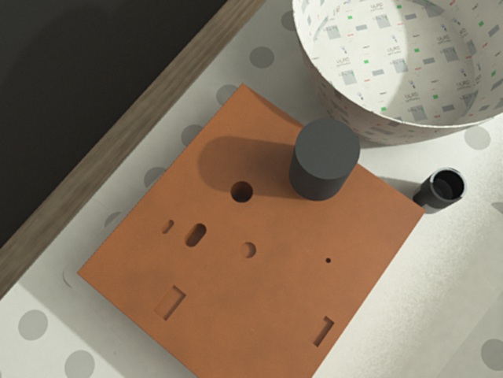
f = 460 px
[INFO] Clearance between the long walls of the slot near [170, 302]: 13 millimetres
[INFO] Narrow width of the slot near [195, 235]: 12 millimetres
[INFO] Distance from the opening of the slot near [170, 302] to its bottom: 4 millimetres
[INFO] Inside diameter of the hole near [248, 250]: 13 millimetres
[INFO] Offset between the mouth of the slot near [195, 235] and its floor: 15 millimetres
